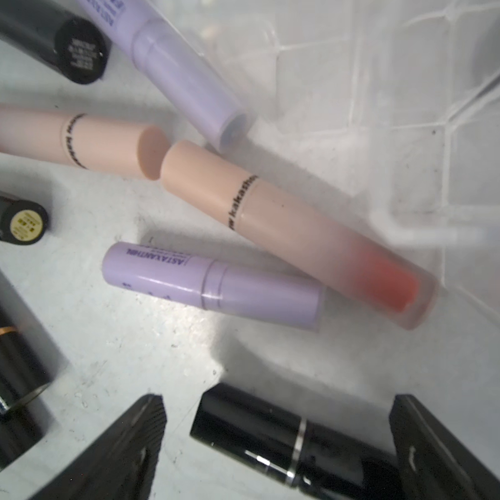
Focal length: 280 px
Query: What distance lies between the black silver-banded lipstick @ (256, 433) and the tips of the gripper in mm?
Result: 16 mm
